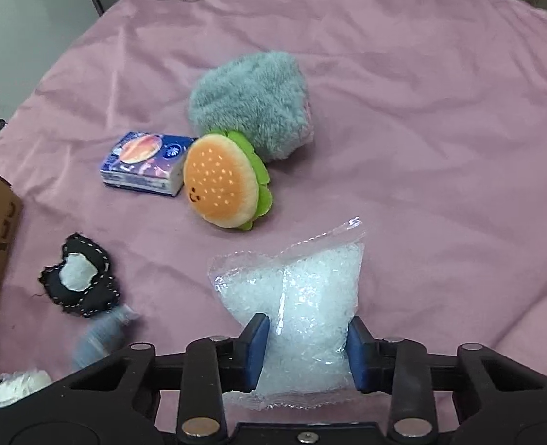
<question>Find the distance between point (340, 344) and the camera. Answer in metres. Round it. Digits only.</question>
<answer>0.12</answer>
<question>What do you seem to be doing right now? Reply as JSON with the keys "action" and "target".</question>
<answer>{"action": "grasping", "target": "clear plastic bag with white contents"}</answer>
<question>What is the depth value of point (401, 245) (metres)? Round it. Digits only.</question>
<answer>0.20</answer>
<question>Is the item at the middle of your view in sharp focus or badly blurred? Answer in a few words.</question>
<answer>Fairly sharp focus</answer>
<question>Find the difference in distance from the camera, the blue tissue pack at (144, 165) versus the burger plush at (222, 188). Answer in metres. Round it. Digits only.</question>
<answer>0.05</answer>
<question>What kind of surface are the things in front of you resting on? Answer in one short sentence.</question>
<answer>They are resting on a slightly wrinkled, dusty pink cloth.</answer>
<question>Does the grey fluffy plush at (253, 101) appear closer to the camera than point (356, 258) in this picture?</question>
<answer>No.</answer>
